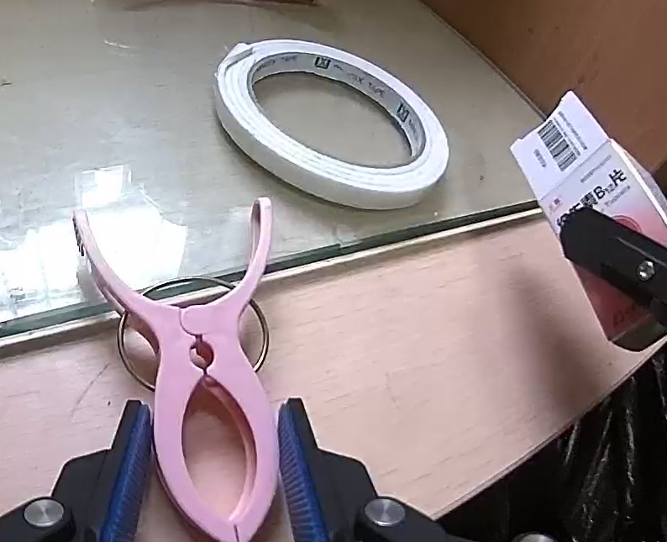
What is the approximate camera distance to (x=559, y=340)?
208 millimetres

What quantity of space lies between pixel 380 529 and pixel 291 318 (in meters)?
0.093

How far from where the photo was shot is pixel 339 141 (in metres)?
0.218

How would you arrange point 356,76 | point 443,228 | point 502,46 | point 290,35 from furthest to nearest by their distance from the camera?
1. point 502,46
2. point 290,35
3. point 356,76
4. point 443,228

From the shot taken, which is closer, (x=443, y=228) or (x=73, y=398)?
(x=73, y=398)

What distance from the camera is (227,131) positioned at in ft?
0.638

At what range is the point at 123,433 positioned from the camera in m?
0.098

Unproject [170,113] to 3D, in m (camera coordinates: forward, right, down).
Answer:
(0.193, -0.063, -0.064)

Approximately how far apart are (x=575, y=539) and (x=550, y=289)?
0.897 feet

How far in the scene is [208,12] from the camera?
0.848 feet

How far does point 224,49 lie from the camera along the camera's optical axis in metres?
0.237

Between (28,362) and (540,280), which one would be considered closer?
(28,362)

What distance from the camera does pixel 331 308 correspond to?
169mm

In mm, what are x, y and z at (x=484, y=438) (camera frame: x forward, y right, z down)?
(166, 54, 55)

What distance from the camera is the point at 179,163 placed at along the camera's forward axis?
0.585 ft

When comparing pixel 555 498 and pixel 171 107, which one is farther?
pixel 555 498

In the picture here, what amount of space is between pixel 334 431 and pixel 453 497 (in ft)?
0.150

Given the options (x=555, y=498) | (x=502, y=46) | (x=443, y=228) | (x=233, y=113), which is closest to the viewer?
(x=233, y=113)

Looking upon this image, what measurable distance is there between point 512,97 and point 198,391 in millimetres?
295

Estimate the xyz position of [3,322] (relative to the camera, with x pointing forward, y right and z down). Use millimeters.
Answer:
(120, -89, 14)

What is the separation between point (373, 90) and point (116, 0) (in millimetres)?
148

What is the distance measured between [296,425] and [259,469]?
0.019 metres

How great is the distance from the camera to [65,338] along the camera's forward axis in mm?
127
